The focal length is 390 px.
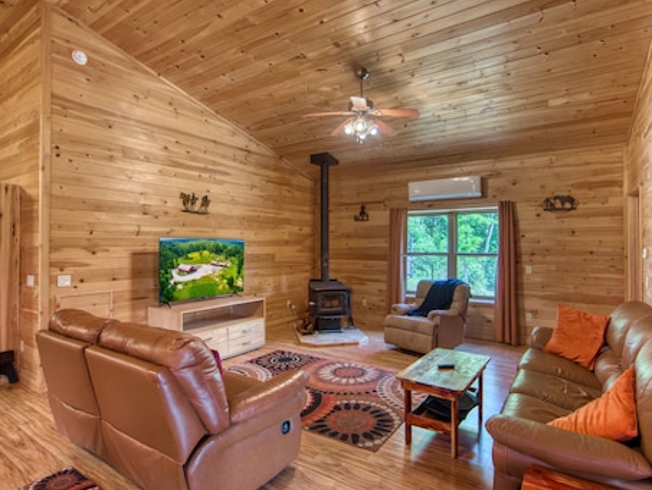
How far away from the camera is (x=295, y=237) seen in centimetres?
690

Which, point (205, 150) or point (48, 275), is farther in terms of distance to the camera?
point (205, 150)

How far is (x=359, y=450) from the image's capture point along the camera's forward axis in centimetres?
272

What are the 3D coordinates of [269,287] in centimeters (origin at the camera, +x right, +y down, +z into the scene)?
(-90, 69, 636)

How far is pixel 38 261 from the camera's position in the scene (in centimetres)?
381

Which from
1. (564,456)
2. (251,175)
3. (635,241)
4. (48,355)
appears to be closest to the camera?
(564,456)

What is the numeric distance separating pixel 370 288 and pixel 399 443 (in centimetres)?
414

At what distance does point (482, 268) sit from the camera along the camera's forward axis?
19.6ft

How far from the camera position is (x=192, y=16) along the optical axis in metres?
3.79

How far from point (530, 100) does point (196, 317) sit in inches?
192

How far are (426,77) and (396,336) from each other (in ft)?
10.5

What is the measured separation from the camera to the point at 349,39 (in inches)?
146

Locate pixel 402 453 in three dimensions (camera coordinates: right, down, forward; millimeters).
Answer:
(528, 1429, 2672)

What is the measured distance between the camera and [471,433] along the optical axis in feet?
9.64

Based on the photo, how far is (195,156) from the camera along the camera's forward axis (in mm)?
5185

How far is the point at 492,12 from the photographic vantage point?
3155 mm

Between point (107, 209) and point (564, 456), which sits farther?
point (107, 209)

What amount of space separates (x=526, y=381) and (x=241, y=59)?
4150 millimetres

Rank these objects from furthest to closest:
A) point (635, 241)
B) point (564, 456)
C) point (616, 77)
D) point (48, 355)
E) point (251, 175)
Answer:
point (251, 175), point (635, 241), point (616, 77), point (48, 355), point (564, 456)

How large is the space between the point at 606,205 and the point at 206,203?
5250 millimetres

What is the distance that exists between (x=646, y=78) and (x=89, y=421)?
5.14 m

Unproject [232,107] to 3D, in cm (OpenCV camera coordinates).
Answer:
(-126, -186, 529)

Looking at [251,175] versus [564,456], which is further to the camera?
[251,175]
